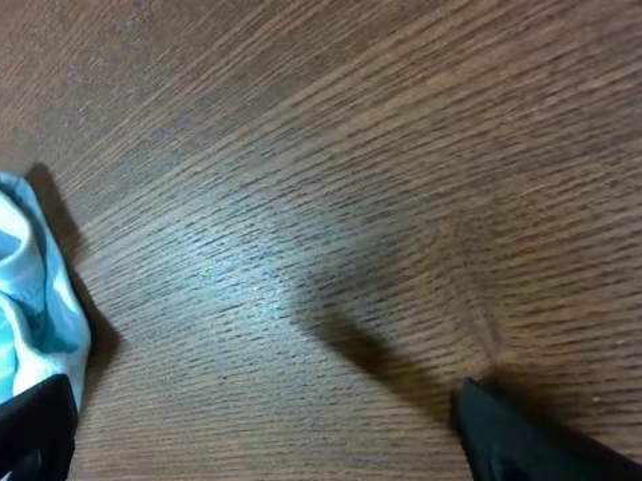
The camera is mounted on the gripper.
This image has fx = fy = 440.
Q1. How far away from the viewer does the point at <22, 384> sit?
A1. 16.2 cm

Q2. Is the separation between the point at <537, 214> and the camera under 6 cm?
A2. Nope

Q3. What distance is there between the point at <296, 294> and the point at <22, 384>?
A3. 12.8 cm

